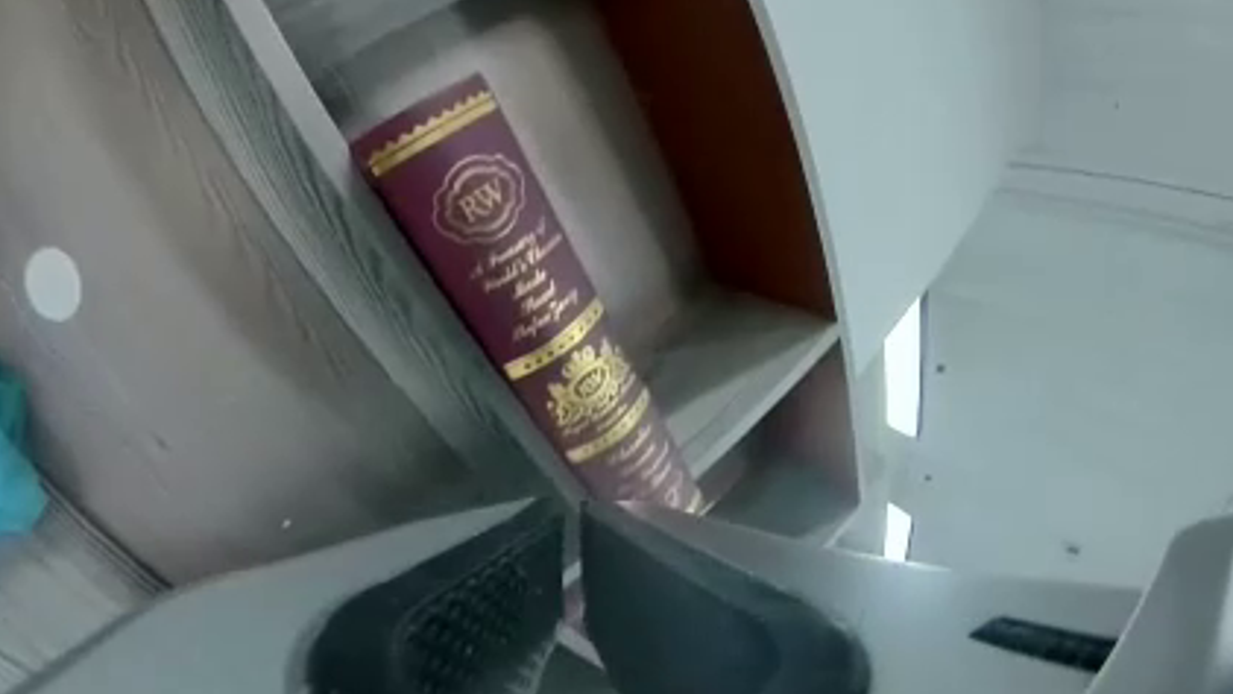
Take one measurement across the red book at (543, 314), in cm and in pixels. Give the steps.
True size ≈ 4.1 cm
Endpoints: (485, 347), (592, 287)
Size in pixels = √((592 - 485)² + (347 - 287)²) = 123 px
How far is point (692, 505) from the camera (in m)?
0.203
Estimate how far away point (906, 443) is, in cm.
249.9
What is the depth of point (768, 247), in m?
0.302
